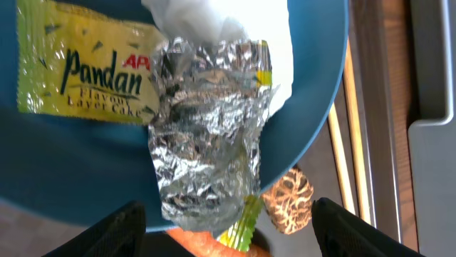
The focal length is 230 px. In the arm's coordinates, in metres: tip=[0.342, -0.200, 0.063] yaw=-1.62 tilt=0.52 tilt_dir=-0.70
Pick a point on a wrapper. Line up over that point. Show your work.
Wrapper: at (211, 78)
Going straight down, the gripper lands at: (219, 201)
Offset right in the image ≈ -0.002 m
Offset up in the image ≈ 0.057 m
Image right, in the arm's axes = (cos(yaw), sin(yaw)) = (cos(-1.62), sin(-1.62)) = (-0.049, -0.999)
Image up, in the arm's axes = (-sin(yaw), cos(yaw)) = (0.999, -0.049)
Move = offset right × image right + offset up × image up = -0.002 × (-0.049, -0.999) + 0.057 × (0.999, -0.049) = (0.057, -0.001) m
Target = tip + move = (0.342, -0.200) + (0.057, -0.001) = (0.399, -0.201) m
Distance to move = √(0.057² + (-0.001)²) = 0.057 m
Lined up to begin with (within 0.02 m)? 0.057 ≥ 0.02, so no
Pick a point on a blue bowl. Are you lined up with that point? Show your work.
Blue bowl: at (76, 170)
Going straight down, the gripper lands at: (219, 201)
Offset right in the image ≈ -0.065 m
Offset up in the image ≈ 0.011 m
Image right, in the arm's axes = (cos(yaw), sin(yaw)) = (cos(-1.62), sin(-1.62)) = (-0.049, -0.999)
Image up, in the arm's axes = (-sin(yaw), cos(yaw)) = (0.999, -0.049)
Move = offset right × image right + offset up × image up = -0.065 × (-0.049, -0.999) + 0.011 × (0.999, -0.049) = (0.014, 0.064) m
Target = tip + move = (0.342, -0.200) + (0.014, 0.064) = (0.356, -0.136) m
Distance to move = √(0.014² + 0.064²) = 0.066 m
Lined up (within 0.02 m)? 0.066 ≥ 0.02, so no
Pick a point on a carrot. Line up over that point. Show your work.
Carrot: at (198, 242)
Going straight down, the gripper lands at: (219, 201)
Offset right in the image ≈ -0.002 m
Offset up in the image ≈ -0.037 m
Image right, in the arm's axes = (cos(yaw), sin(yaw)) = (cos(-1.62), sin(-1.62)) = (-0.049, -0.999)
Image up, in the arm's axes = (-sin(yaw), cos(yaw)) = (0.999, -0.049)
Move = offset right × image right + offset up × image up = -0.002 × (-0.049, -0.999) + (-0.037) × (0.999, -0.049) = (-0.037, 0.004) m
Target = tip + move = (0.342, -0.200) + (-0.037, 0.004) = (0.305, -0.196) m
Distance to move = √((-0.037)² + 0.004²) = 0.037 m
Lined up to begin with (within 0.02 m)? 0.037 ≥ 0.02, so no
